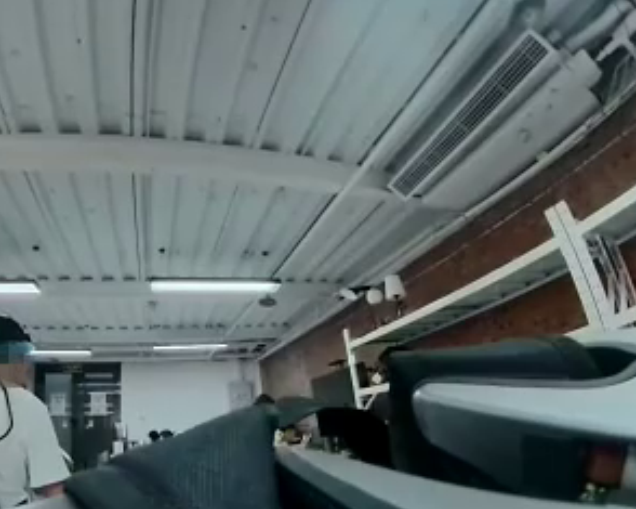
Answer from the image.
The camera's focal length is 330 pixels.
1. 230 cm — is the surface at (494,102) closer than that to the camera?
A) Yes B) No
A
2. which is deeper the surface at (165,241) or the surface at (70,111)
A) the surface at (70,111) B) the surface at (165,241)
B
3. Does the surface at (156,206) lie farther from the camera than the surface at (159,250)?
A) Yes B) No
B
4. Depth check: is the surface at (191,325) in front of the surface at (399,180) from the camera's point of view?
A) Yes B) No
B
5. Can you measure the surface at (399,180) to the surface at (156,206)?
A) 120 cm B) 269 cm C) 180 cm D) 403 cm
C
